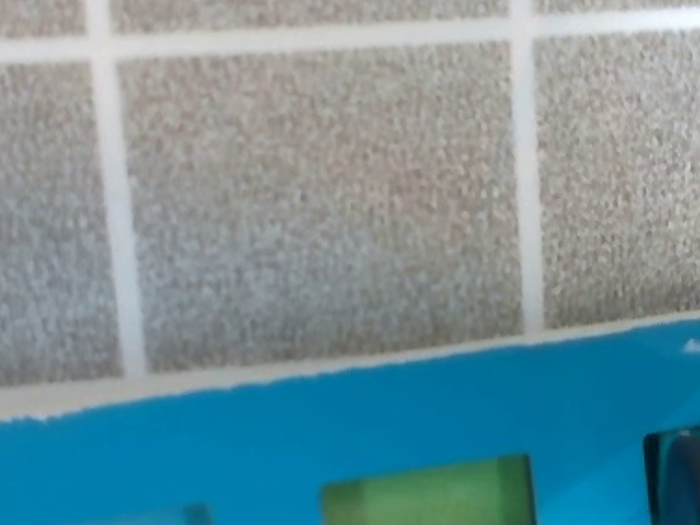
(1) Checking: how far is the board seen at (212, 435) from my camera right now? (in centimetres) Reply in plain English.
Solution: The board seen at (212, 435) lies at roughly 13 cm from the camera.
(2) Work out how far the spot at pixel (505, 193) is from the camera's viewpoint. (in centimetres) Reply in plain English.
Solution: The spot at pixel (505, 193) lies at roughly 14 cm from the camera.
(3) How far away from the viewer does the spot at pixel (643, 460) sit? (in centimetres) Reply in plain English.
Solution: From the lens, the spot at pixel (643, 460) is about 13 cm away.
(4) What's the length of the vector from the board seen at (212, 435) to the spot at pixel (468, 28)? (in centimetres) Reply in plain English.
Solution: Taking depth into account, the board seen at (212, 435) and the spot at pixel (468, 28) are 6 cm apart.
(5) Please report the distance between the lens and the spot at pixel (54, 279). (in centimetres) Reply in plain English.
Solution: From the viewpoint of this photo, the spot at pixel (54, 279) is 14 cm away.
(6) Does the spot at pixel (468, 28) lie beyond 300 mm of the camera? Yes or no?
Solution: No
